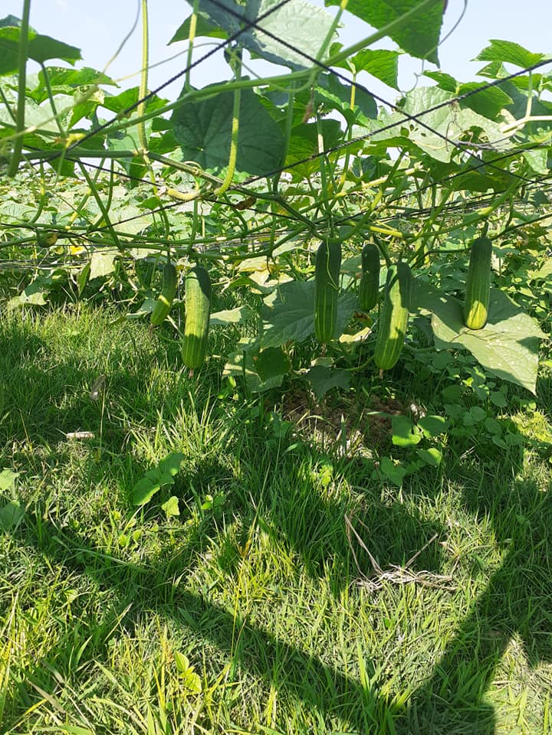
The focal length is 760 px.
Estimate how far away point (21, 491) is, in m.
1.406
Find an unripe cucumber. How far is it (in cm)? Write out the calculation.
Position in the image: (393, 316)
Edge pixels: (385, 369), (402, 262)
Size in pixels = sqrt((402 - 385)**2 + (369 - 262)**2) = 108 px
Physical size ~ 16.7 cm
Distance = focal length * physical size / size in pixels = 760 * 16.7 / 108 = 117.5 cm
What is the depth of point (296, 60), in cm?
89.6
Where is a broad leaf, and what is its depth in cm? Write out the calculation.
Position in the image: (494, 338)
Edge pixels: (432, 308), (537, 360)
Size in pixels = sqrt((537 - 432)**2 + (360 - 308)**2) = 117 px
Physical size ~ 17.8 cm
Distance = focal length * physical size / size in pixels = 760 * 17.8 / 117 = 115.6 cm
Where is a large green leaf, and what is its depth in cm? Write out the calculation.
Position in the image: (439, 123)
Edge pixels: (381, 117), (511, 145)
Size in pixels = sqrt((511 - 381)**2 + (145 - 117)**2) = 133 px
Physical size ~ 19.0 cm
Distance = focal length * physical size / size in pixels = 760 * 19.0 / 133 = 108.6 cm
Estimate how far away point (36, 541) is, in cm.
130.3
